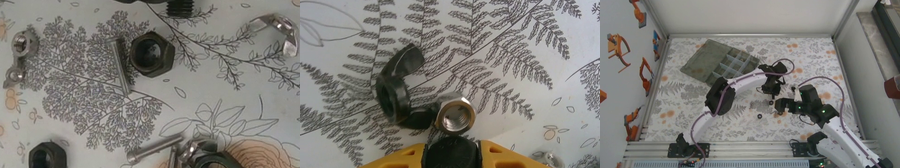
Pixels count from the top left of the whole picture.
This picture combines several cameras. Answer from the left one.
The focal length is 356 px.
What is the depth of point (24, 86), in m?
0.268
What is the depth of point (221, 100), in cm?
19.3
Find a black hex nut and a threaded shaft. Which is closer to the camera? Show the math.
Black hex nut: pixel (47, 160), depth ≈ 24.9 cm
Threaded shaft: pixel (182, 7), depth ≈ 19.4 cm
Compare the depths: 19.4 < 24.9
Closer: threaded shaft
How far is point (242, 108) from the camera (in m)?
0.187
